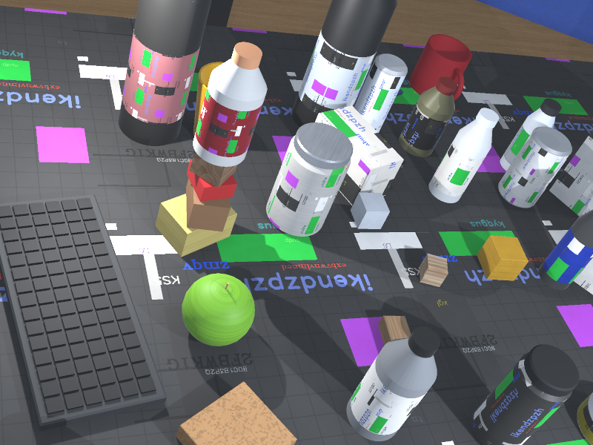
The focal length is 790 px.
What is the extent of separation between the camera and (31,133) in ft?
3.459

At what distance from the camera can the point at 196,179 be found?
0.934 metres

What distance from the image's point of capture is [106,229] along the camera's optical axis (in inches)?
37.77

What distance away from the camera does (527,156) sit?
1202 mm

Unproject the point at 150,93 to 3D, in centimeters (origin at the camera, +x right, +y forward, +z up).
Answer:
(-19.4, 104.1, 17.1)

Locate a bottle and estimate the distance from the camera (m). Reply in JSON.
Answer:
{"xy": [231, 107], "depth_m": 0.831}

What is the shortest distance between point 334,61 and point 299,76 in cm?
20.1

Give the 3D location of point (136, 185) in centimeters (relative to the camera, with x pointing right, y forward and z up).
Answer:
(-21.4, 104.5, 5.0)

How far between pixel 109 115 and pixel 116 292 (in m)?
0.331

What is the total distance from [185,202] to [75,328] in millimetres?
219

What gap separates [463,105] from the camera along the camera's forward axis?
1.420 meters

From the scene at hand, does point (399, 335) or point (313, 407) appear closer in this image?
point (313, 407)

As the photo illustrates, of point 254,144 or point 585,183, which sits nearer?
point 254,144

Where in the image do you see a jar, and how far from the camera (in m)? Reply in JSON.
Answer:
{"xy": [525, 397], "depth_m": 0.842}

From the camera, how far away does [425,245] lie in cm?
113.1

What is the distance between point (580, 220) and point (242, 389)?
0.542 meters

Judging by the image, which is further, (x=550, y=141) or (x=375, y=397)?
(x=550, y=141)

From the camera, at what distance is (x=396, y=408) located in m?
0.831

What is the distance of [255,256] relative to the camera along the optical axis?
101.9cm
